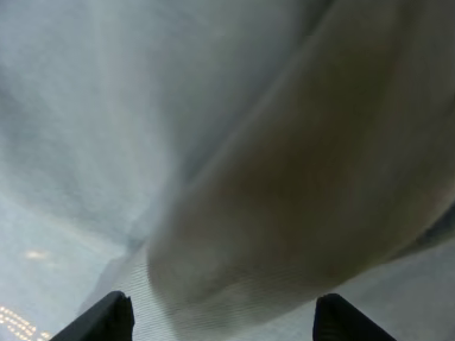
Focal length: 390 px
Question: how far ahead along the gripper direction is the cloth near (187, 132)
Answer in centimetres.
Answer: 2.3 cm.

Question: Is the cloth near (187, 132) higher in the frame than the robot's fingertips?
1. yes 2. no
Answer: 1. yes

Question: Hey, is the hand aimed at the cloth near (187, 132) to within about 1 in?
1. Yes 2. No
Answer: 2. No

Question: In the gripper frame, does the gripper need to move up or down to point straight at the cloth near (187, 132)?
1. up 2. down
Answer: 1. up

